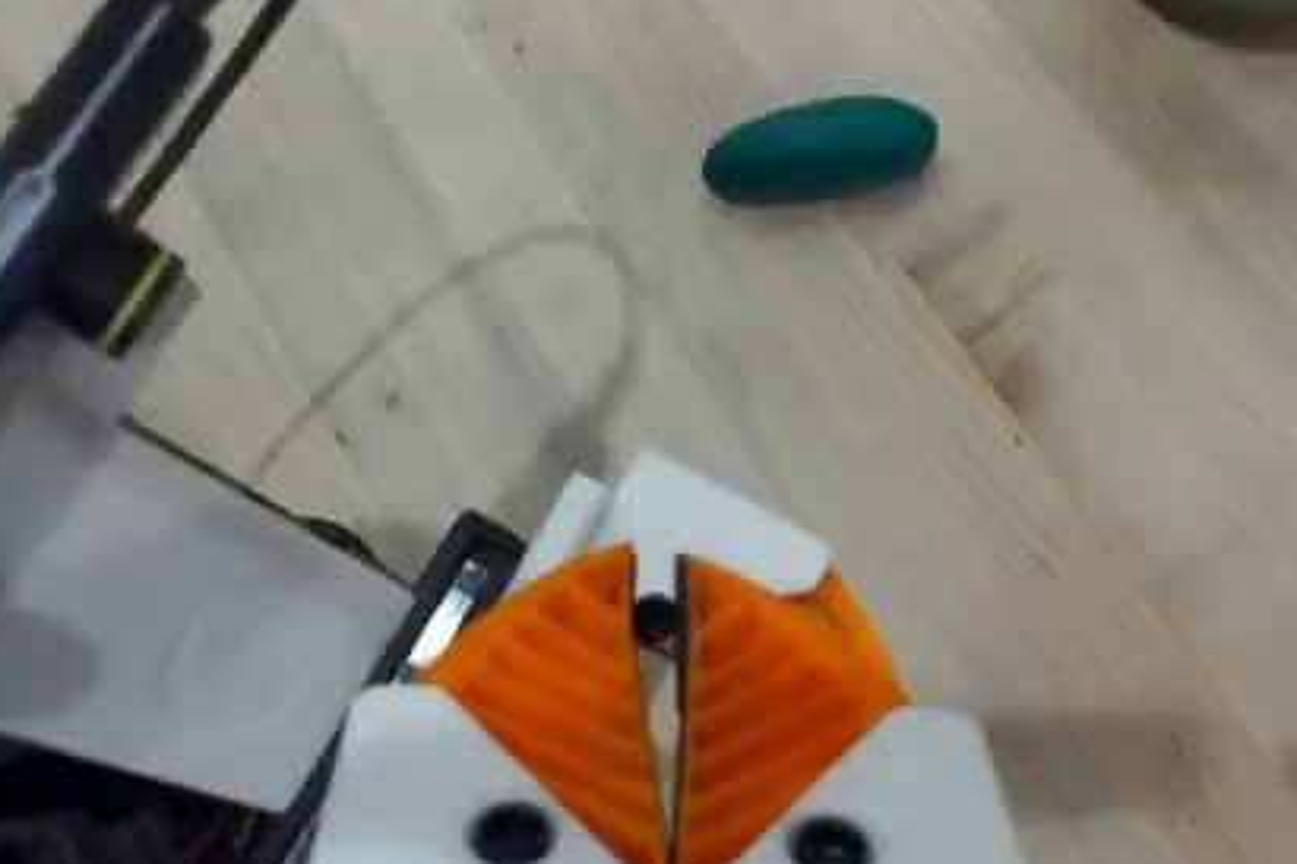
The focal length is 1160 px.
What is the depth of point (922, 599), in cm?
43.9
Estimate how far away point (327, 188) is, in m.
0.504
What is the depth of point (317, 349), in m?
0.492
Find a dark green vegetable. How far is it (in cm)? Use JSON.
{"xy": [839, 147], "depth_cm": 44.2}
